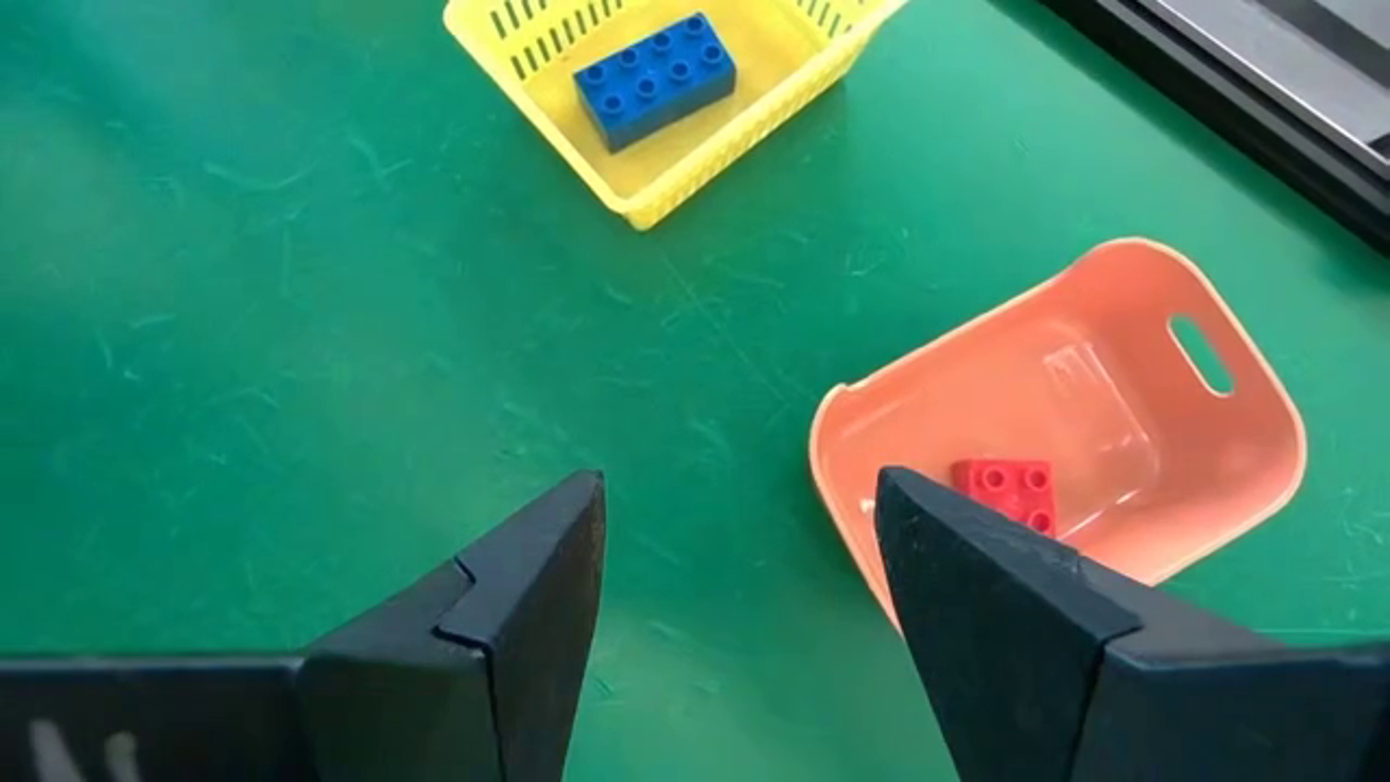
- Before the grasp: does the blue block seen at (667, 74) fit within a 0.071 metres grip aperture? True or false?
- true
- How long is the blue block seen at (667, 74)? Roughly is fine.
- 0.06 metres
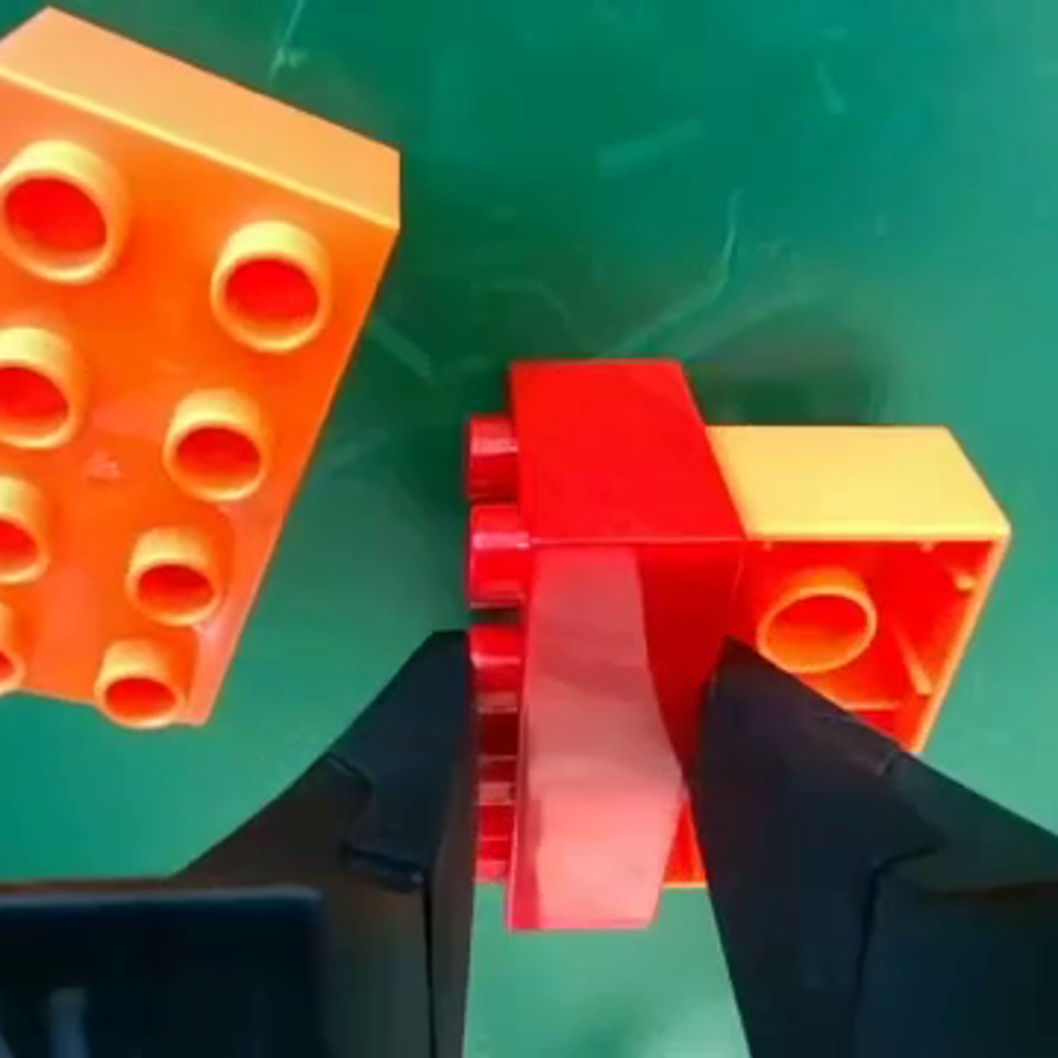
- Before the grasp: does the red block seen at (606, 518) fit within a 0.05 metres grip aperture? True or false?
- true
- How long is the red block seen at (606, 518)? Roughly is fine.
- 0.07 metres
